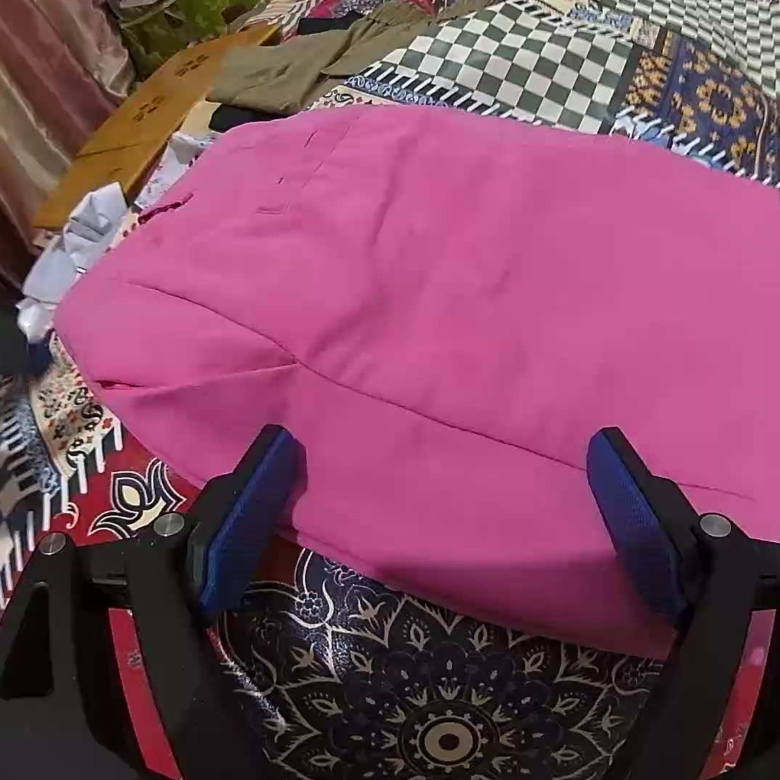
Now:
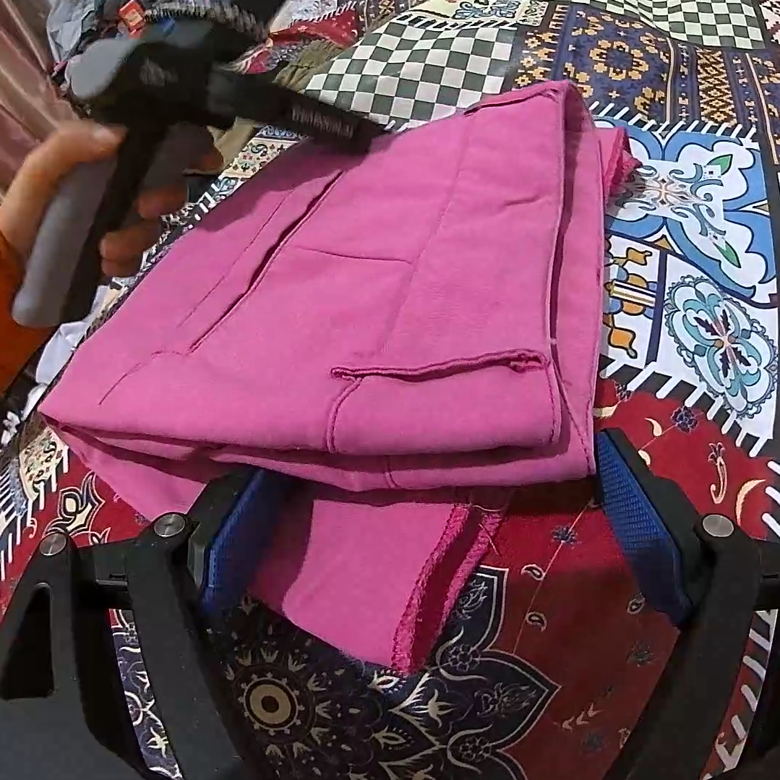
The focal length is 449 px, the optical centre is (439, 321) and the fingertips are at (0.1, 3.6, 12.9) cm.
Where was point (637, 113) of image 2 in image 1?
[731, 160]
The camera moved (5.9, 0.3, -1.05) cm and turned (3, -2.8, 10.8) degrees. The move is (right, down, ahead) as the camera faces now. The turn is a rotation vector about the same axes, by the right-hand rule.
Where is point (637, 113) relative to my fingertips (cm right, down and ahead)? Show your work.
Same point in image 1: (731, 160)
Lens distortion: too large to triangulate
Depth ~ 25.4 cm
Right of the camera ~ 13.1 cm
Down from the camera ~ -13.8 cm
Offset = (right, down, depth) - fingertips = (13.1, -13.8, 25.4) - (0.1, 3.6, 12.9) = (13.0, -17.4, 12.5) cm
Would closing now pinch that exact spot? no
